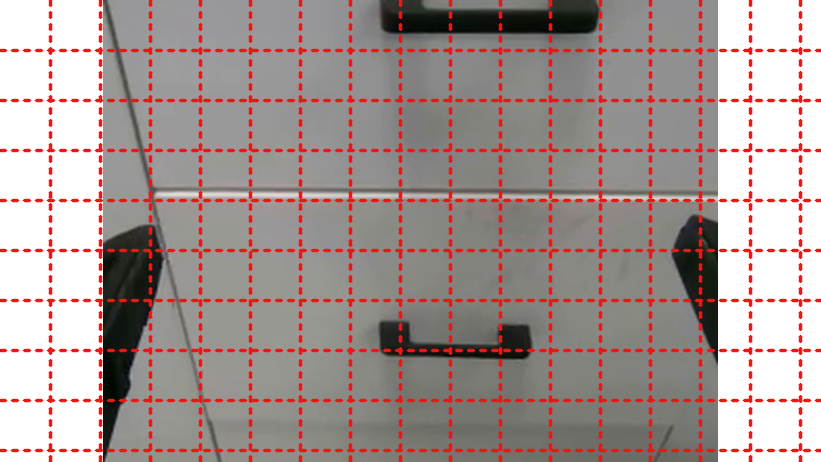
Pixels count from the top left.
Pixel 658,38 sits 361 mm from the camera.
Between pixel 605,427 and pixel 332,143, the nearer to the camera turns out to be pixel 332,143.
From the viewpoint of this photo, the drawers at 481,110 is 379 mm away.
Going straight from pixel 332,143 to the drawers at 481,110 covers 83 mm.
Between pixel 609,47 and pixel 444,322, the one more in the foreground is pixel 609,47.
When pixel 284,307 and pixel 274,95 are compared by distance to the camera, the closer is pixel 274,95.
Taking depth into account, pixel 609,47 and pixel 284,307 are 252 mm apart.
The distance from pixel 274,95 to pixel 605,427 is 370 mm.
